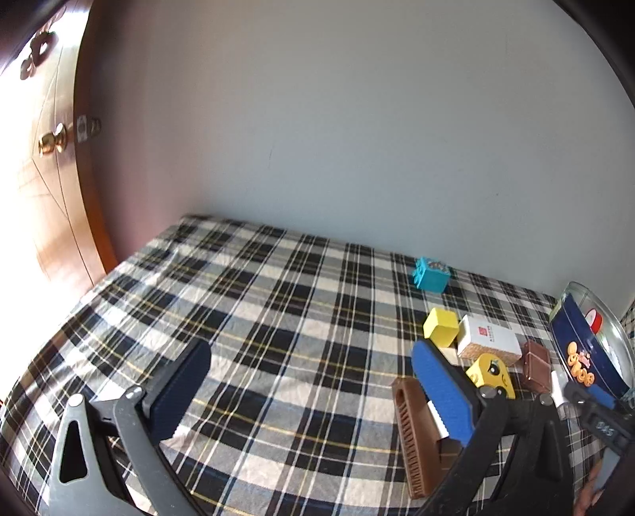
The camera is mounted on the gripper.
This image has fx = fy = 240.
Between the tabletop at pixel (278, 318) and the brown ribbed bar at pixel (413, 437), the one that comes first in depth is the brown ribbed bar.
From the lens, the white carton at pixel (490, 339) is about 7 inches away.
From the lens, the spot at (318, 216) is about 14 inches away.
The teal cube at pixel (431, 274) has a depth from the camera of 11 inches.
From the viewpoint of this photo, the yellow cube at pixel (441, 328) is 8 inches away.
